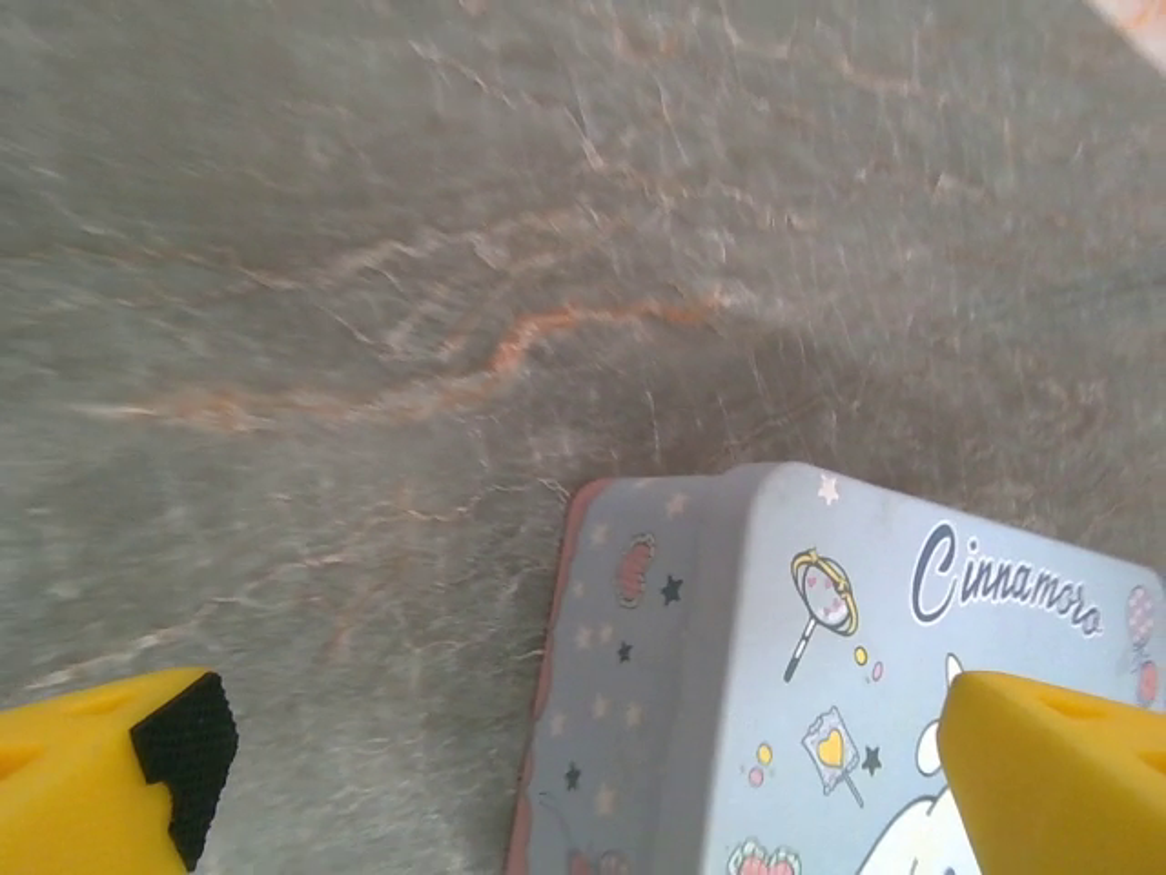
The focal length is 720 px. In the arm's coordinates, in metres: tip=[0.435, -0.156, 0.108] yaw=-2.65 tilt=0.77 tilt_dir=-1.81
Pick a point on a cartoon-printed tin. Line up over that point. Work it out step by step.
Cartoon-printed tin: pixel (762, 633)
Going straight down, the gripper lands at: (377, 616)
Error right in the image ≈ 0.049 m
Error up in the image ≈ 0.002 m
Image right, in the arm's axes = (cos(yaw), sin(yaw)) = (cos(-2.65), sin(-2.65)) = (-0.882, -0.472)
Image up, in the arm's axes = (-sin(yaw), cos(yaw)) = (0.472, -0.882)
Move = error right × image right + error up × image up = 0.049 × (-0.882, -0.472) + 0.002 × (0.472, -0.882) = (-0.042, -0.025) m
Goal = tip + move = (0.435, -0.156) + (-0.042, -0.025) = (0.393, -0.181) m
Distance to move = √((-0.042)² + (-0.025)²) = 0.049 m
Lined up already (within 0.02 m)? 0.049 ≥ 0.02, so no
